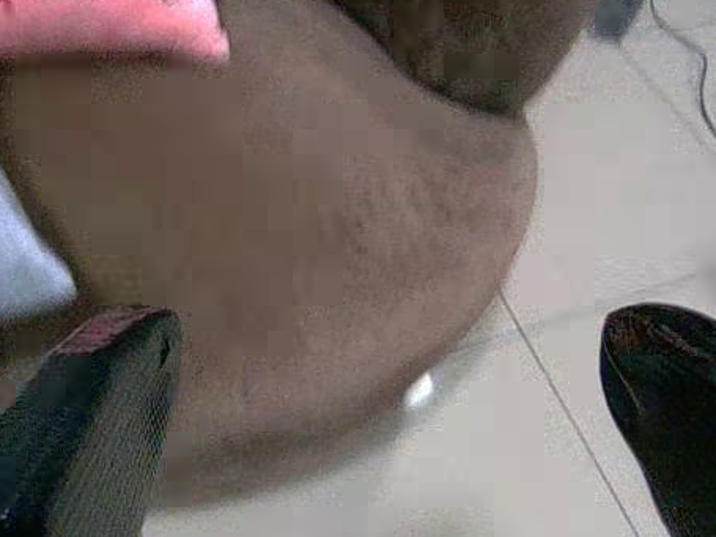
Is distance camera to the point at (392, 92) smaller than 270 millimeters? No
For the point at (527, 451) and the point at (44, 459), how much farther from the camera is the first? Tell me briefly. Around 751 millimeters, I think.
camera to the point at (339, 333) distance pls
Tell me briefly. Its depth is about 432 millimeters.
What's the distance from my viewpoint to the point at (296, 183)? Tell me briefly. I'd say 470 millimeters.
